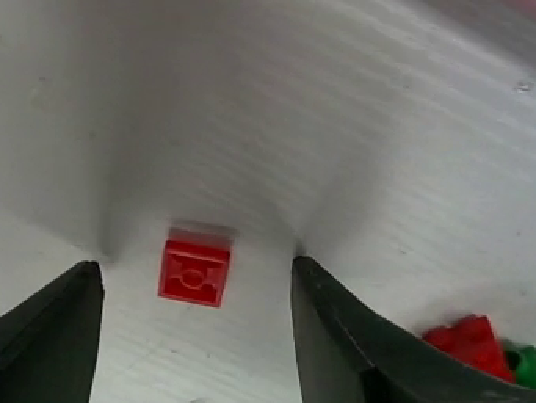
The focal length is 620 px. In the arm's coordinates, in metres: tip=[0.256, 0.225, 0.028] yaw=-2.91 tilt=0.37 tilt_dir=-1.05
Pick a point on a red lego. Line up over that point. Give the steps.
Red lego: pixel (195, 257)
Where the gripper would land: (198, 265)
Gap right in the image ≈ -0.001 m
Gap up in the image ≈ 0.002 m
Image right, in the arm's axes = (cos(yaw), sin(yaw)) = (cos(-2.91), sin(-2.91)) = (-0.973, -0.230)
Image up, in the arm's axes = (-sin(yaw), cos(yaw)) = (0.230, -0.973)
Move = gap right × image right + gap up × image up = -0.001 × (-0.973, -0.230) + 0.002 × (0.230, -0.973) = (0.001, -0.002) m
Target = tip + move = (0.256, 0.225) + (0.001, -0.002) = (0.257, 0.223) m
Length of the move = √(0.001² + (-0.002)²) = 0.002 m
Lined up before moving (within 0.02 m)? 0.002 < 0.02, so yes
